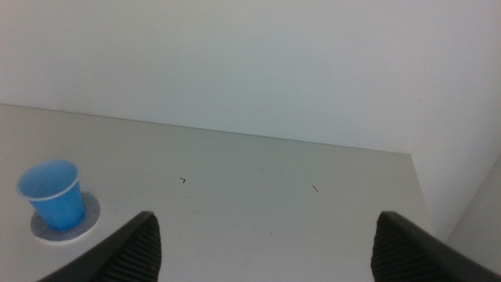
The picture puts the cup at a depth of 0.447 m.
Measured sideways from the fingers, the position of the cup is 0.261 m to the left.
